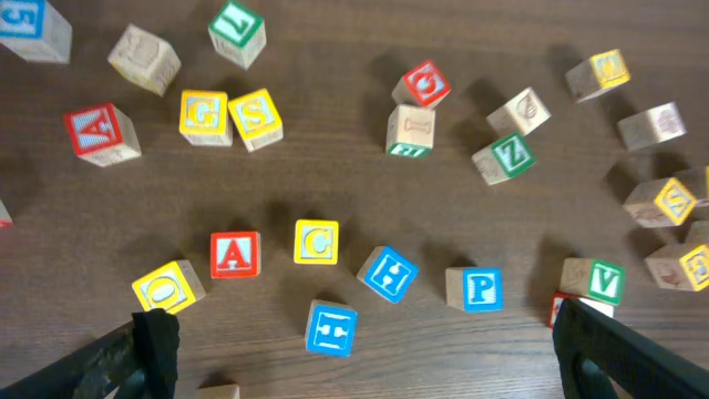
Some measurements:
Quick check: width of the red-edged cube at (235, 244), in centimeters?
3.1 centimeters
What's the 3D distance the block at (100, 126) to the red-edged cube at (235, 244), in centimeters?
12.0 centimeters
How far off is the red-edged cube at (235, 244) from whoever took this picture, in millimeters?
242 millimeters
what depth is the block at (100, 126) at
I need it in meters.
0.238 meters
